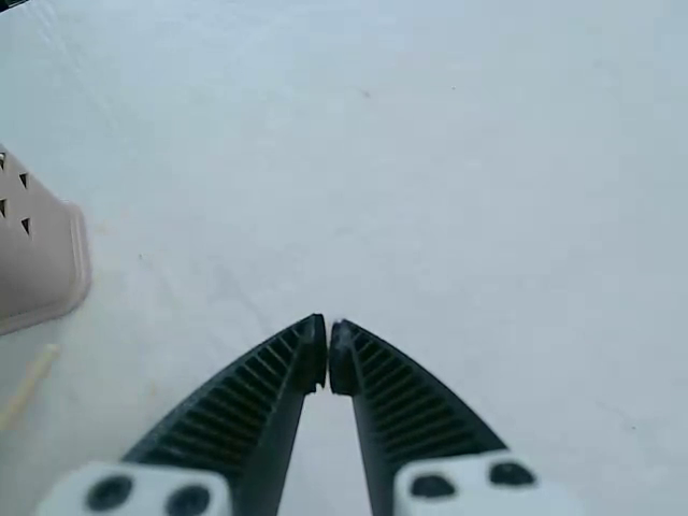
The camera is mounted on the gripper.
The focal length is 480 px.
Point x=32, y=472 appears at a camera distance of twenty-two centimetres.
In the depth comparison of point x=274, y=338 and point x=86, y=254, the closer one is point x=274, y=338.
Point x=330, y=319 has a depth from the camera of twenty-four centimetres.
Measured in 3D, the distance from point x=86, y=254 to point x=463, y=467 is twenty-five centimetres.
Between point x=297, y=88 and point x=588, y=288, the lens is nearest to point x=588, y=288.
